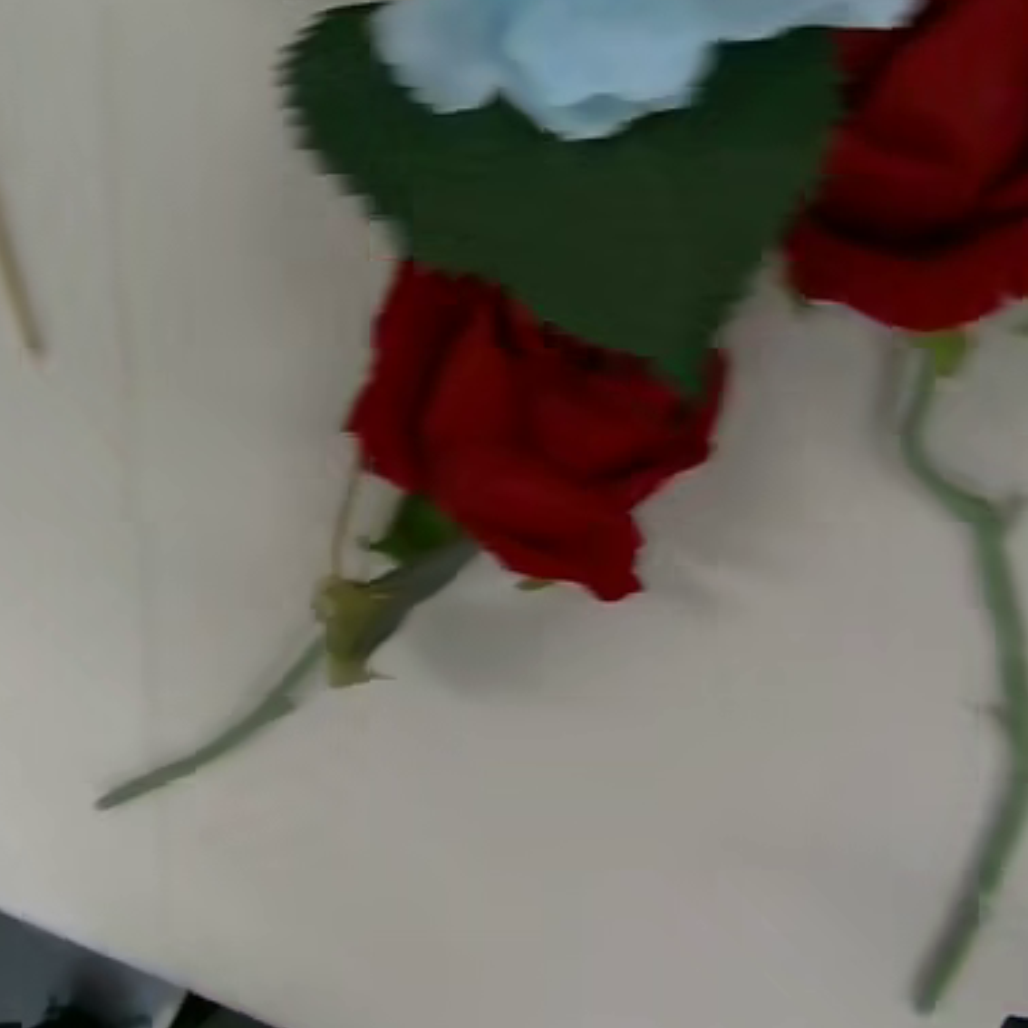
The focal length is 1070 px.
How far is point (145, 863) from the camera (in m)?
0.437
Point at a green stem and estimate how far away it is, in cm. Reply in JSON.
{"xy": [988, 526], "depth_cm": 25.8}
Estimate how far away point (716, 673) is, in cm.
30.2
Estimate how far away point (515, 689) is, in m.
0.330
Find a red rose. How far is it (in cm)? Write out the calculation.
Location: (539, 452)
Edge pixels: (366, 386), (667, 478)
Size in pixels = sqrt((667 - 366)**2 + (478 - 386)**2) = 315 px
Actual size ~ 7.1 cm
Depth = focal length * actual size / size in pixels = 1070 * 7.1 / 315 = 24.1 cm
